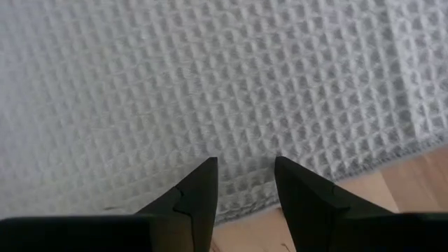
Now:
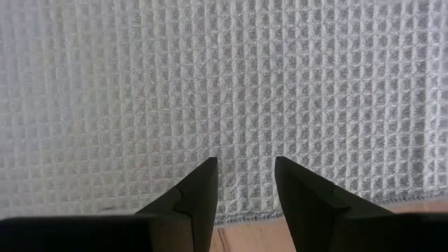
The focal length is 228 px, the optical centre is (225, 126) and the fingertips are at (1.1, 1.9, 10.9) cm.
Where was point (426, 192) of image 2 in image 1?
[422, 142]
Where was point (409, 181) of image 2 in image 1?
[398, 134]
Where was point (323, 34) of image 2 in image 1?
out of view
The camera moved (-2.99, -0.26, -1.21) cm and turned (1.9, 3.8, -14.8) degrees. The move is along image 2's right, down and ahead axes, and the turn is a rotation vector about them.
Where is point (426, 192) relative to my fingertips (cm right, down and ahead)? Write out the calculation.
Same point in image 1: (422, 142)
Lens distortion: small
With the camera's turn undone = (422, 142) rotated by (-1.9, -3.8, 14.8) degrees = (387, 194)
Shift in x = 387 - 426 = -39 px
Pixels from centre = 387 - 225 = 162 px
Depth = (focal length * move right - pixels from centre * move ahead) / shift = (228 * (-2.99) - 162 * (-1.21)) / (-39) = (-681.72 - (-196.02)) / (-39) = -485.7 / (-39) = 12.5 cm
Right of the camera ≈ 11.2 cm
Down from the camera ≈ 3.7 cm
Offset = (right, down, depth) - fingertips = (11.2, 3.7, 12.5) - (1.1, 1.9, 10.9) = (10.1, 1.8, 1.6) cm
Would the fingertips close on that exact spot? no
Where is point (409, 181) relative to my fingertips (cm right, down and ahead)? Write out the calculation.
Same point in image 1: (398, 134)
Lens distortion: small
With the camera's turn undone = (398, 134) rotated by (-1.9, -3.8, 14.8) degrees = (368, 181)
Shift in x = 368 - 409 = -41 px
Pixels from centre = 368 - 225 = 143 px
Depth = (focal length * move right - pixels from centre * move ahead) / shift = (228 * (-2.99) - 143 * (-1.21)) / (-41) = (-681.72 - (-173.03)) / (-41) = -508.69 / (-41) = 12.4 cm
Right of the camera = (x - centre x) * depth / focal length = (409 - 225) * 12.4 / 228 = 10.0 cm
Down from the camera = (y - centre y) * depth / focal length = (181 - 126) * 12.4 / 228 = 3.0 cm
Offset = (right, down, depth) - fingertips = (10.0, 3.0, 12.4) - (1.1, 1.9, 10.9) = (8.9, 1.1, 1.5) cm
Would the fingertips close on that exact spot? no
